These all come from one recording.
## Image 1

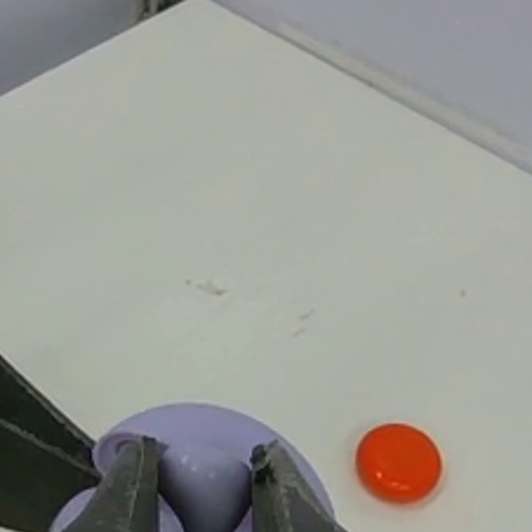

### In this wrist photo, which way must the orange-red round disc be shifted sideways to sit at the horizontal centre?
left

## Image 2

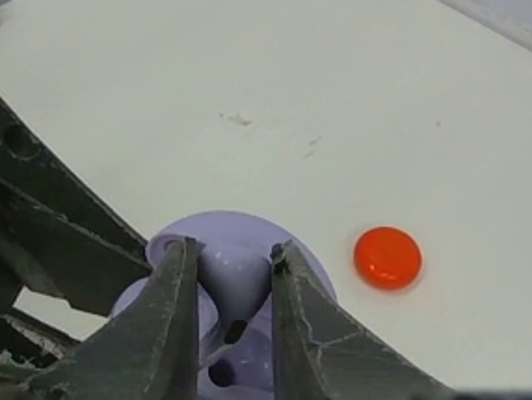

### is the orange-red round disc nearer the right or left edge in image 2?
right

